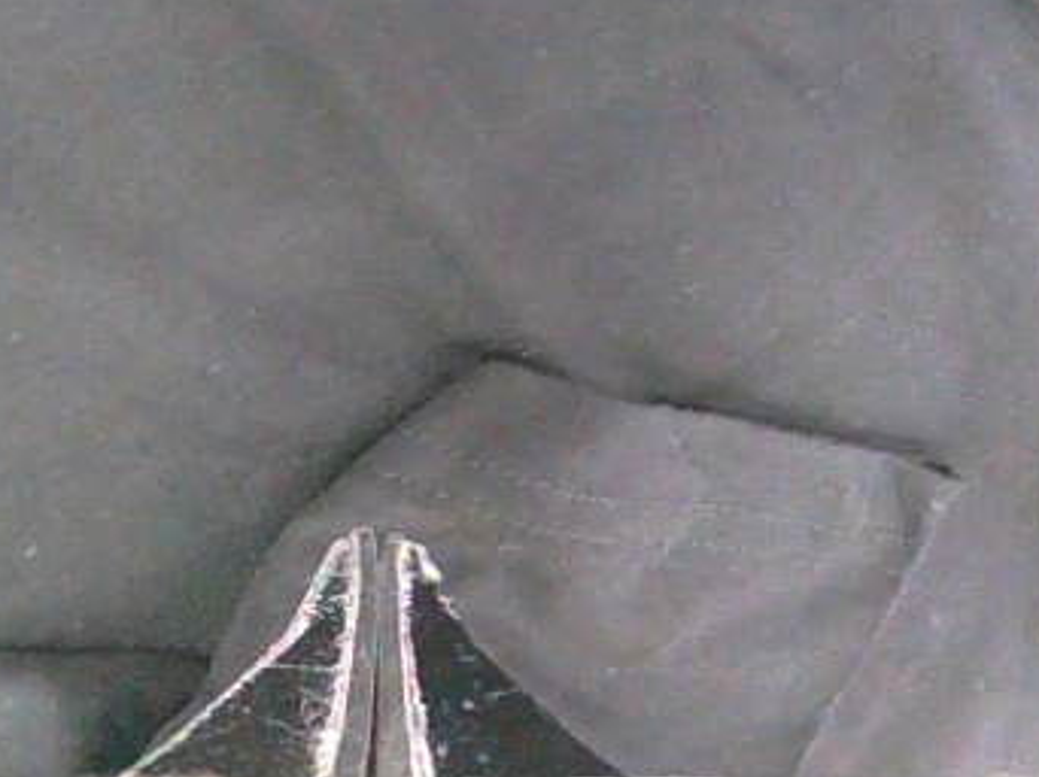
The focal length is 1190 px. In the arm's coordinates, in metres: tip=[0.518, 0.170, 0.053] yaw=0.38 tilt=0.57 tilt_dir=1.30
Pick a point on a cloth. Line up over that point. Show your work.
Cloth: at (727, 156)
Spot straight below the gripper: (294, 452)
Error right in the picture ≈ 0.071 m
Error up in the picture ≈ 0.040 m
Picture right, in the arm's axes = (cos(yaw), sin(yaw)) = (cos(0.38), sin(0.38)) = (0.929, 0.371)
Picture up, in the arm's axes = (-sin(yaw), cos(yaw)) = (-0.371, 0.929)
Move = error right × picture right + error up × picture up = 0.071 × (0.929, 0.371) + 0.040 × (-0.371, 0.929) = (0.051, 0.064) m
Goal = tip + move = (0.518, 0.170) + (0.051, 0.064) = (0.569, 0.234) m
Length of the move = √(0.051² + 0.064²) = 0.082 m
Lined up before the move (within 0.02 m)? 0.082 ≥ 0.02, so no
